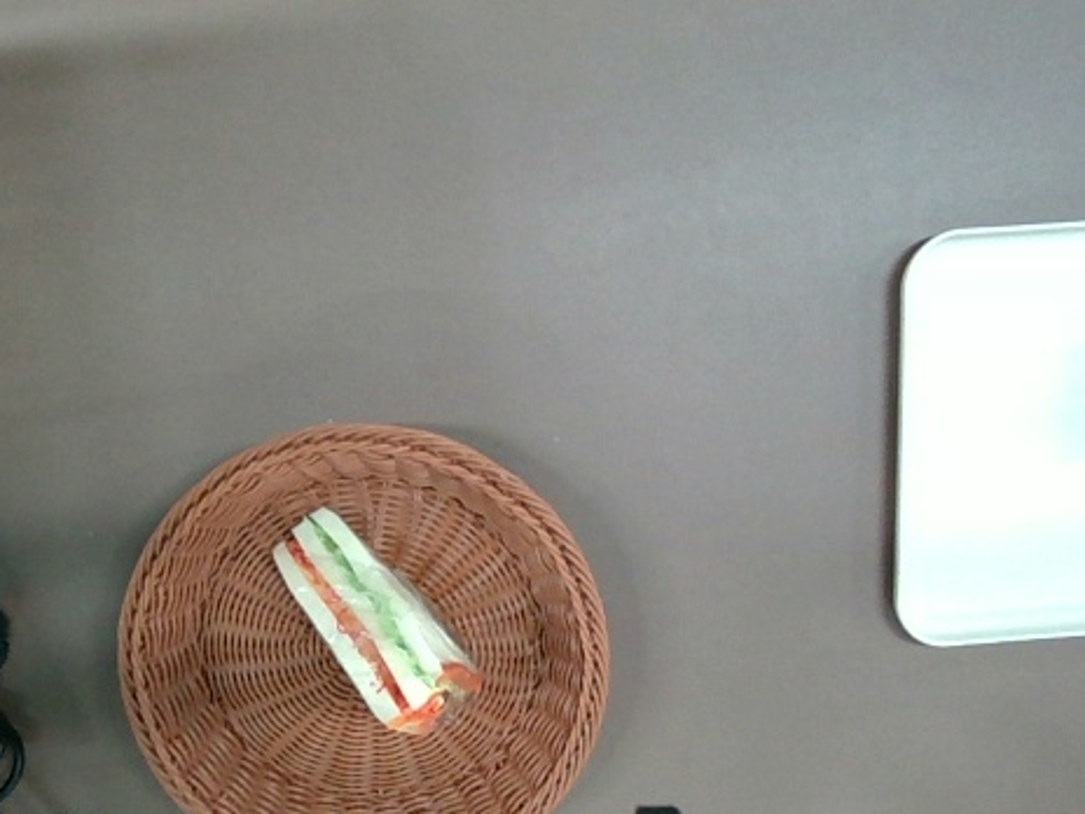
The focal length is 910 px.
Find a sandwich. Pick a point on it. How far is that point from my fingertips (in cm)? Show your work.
Where the fingertips would meet: at (420, 810), depth: about 16.3 cm
Sandwich: at (379, 621), depth: about 50.0 cm
Ahead = object depth - fingertip depth = 50.0 - 16.3 = 33.7 cm
Right of the fingertips: about -4.7 cm
Down from the fingertips: about 0.3 cm
Straight-line distance = sqrt(ahead^2 + right^2 + down^2) = sqrt(33.7^2 + (-4.7)^2 + 0.3^2) = 34.0 cm
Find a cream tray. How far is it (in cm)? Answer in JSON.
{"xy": [1018, 461], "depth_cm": 58.3}
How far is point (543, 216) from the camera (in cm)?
54.6
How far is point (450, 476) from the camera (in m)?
0.528
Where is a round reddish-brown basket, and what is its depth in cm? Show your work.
Location: (225, 742)
Opposite edges: (118, 657), (609, 657)
Span in pixels = 609 - 118 = 491 px
True span: about 29.3 cm
Distance = focal length * true span / span in pixels = 910 * 29.3 / 491 = 54.3 cm
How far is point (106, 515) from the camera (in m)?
0.577
